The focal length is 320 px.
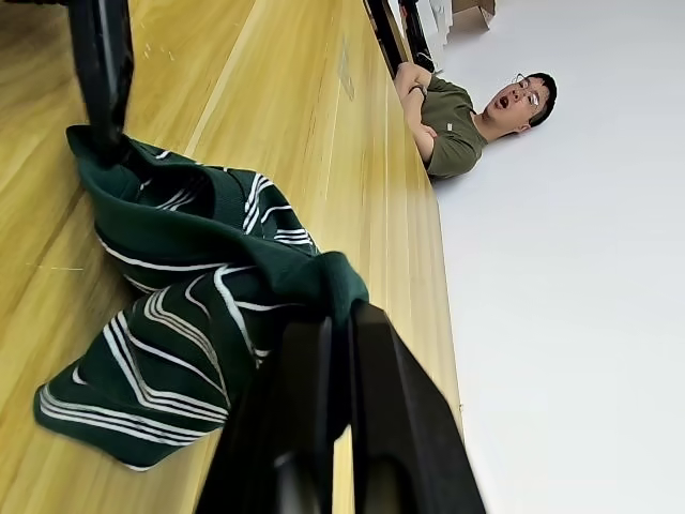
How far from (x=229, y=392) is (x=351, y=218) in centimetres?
35.6

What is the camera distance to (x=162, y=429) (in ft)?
0.470

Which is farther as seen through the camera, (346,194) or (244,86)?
(346,194)

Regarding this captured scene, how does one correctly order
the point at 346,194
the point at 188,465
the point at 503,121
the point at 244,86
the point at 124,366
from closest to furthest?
1. the point at 124,366
2. the point at 188,465
3. the point at 244,86
4. the point at 346,194
5. the point at 503,121

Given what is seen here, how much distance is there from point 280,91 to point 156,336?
1.032 ft

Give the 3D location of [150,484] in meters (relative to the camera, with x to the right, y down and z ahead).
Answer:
(-0.099, 0.106, 0.167)

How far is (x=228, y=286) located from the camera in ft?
0.338

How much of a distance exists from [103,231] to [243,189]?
6.7cm

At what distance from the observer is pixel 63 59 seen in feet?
0.559

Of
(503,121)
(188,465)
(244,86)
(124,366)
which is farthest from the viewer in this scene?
(503,121)

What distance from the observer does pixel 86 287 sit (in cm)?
16.2

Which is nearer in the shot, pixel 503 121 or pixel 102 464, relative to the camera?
pixel 102 464

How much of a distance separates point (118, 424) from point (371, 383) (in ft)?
0.438

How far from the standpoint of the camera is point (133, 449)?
0.484 feet

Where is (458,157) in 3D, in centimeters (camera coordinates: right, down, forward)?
(39.3, -40.9, 110.1)

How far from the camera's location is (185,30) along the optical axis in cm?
24.8

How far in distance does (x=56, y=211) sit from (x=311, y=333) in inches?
6.32

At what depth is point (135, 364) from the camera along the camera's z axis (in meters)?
0.132

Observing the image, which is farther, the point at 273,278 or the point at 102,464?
the point at 102,464

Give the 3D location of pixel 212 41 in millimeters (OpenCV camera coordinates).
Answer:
(-109, -199, 272)

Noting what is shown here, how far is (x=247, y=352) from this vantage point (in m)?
0.100

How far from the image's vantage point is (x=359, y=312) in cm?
8.4

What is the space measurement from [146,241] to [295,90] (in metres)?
0.316
